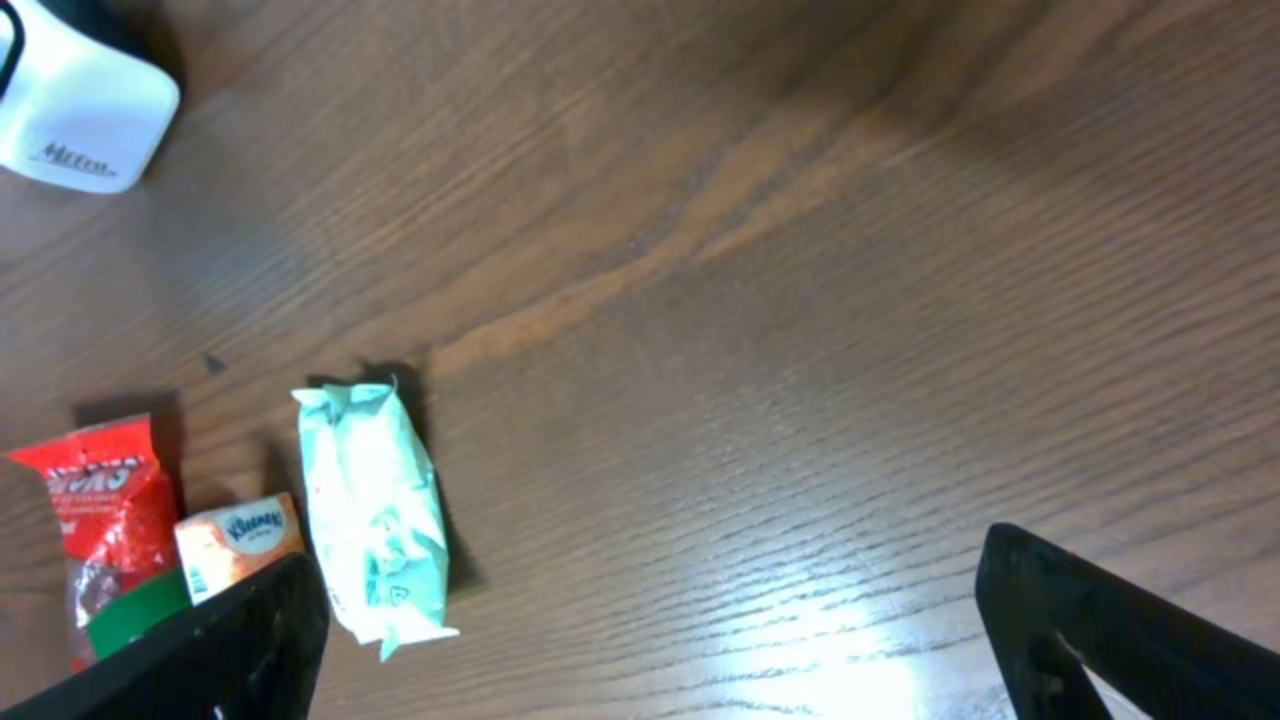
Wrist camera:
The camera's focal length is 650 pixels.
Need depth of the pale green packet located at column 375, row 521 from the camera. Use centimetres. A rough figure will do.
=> 30 cm
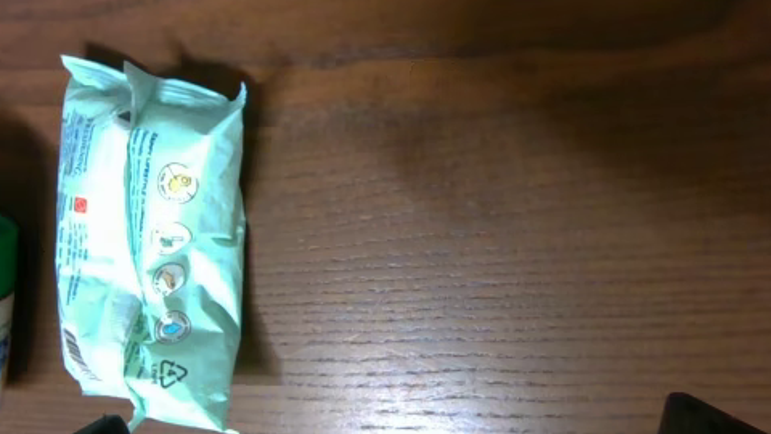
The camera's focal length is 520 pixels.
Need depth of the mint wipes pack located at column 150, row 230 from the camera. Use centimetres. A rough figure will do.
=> 17 cm
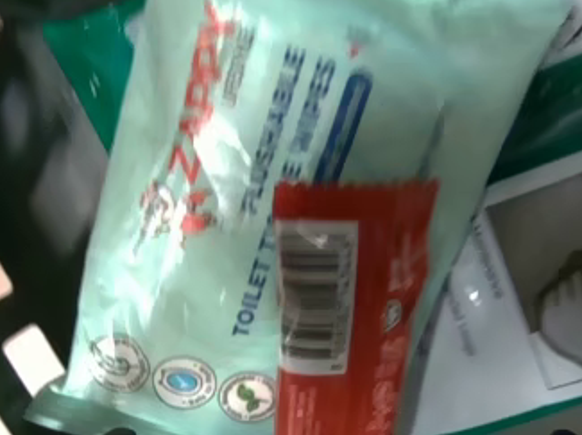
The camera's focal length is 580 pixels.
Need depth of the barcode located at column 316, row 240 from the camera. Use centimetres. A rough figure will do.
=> 11 cm
